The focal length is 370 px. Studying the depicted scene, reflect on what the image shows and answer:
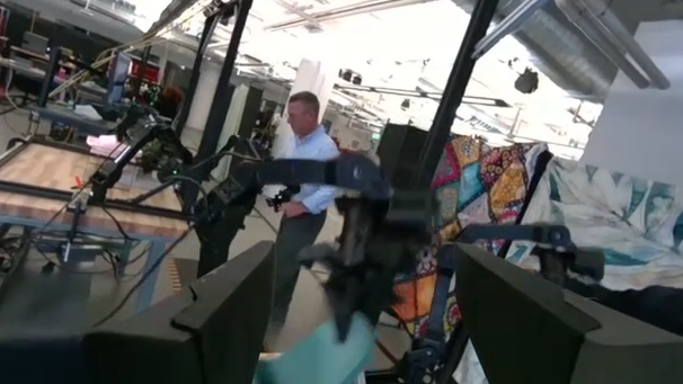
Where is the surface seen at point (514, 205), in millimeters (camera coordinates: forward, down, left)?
(2336, 86, -1105)

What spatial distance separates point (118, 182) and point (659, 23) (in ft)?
13.699

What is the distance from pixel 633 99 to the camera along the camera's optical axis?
10.236 feet

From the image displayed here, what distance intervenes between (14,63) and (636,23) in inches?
282.25

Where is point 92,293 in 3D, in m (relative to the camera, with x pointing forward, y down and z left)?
(1.962, 0.556, 1.363)

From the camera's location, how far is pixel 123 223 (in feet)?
4.688

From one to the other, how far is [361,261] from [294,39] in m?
5.525

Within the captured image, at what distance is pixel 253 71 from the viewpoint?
5517 mm

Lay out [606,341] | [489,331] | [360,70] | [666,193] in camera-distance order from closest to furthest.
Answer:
[606,341] → [489,331] → [666,193] → [360,70]

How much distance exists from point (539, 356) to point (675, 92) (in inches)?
155.25

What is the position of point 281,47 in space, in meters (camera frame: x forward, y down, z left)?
(5.477, -2.161, 0.902)

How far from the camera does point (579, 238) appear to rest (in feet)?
6.696

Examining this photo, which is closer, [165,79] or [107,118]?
[107,118]

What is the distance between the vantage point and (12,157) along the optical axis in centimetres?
167.1

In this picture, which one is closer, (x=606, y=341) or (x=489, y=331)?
(x=606, y=341)

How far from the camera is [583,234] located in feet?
6.660

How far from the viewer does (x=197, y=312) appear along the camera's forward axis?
0.063 m

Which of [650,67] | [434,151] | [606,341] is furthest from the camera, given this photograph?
[650,67]

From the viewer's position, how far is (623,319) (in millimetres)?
63

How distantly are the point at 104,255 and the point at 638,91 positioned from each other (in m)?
4.317

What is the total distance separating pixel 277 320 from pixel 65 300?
55.69 inches

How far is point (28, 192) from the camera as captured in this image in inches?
53.82
